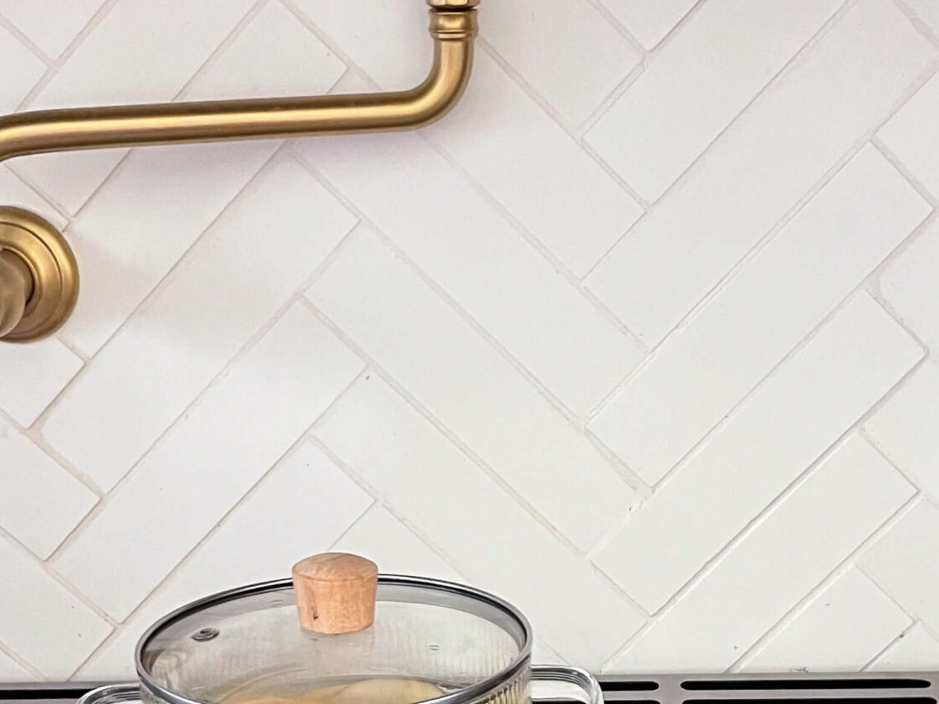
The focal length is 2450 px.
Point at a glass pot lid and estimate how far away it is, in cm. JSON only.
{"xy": [335, 652], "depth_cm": 102.8}
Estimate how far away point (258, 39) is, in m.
1.213
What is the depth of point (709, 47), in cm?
120.0
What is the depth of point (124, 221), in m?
1.244
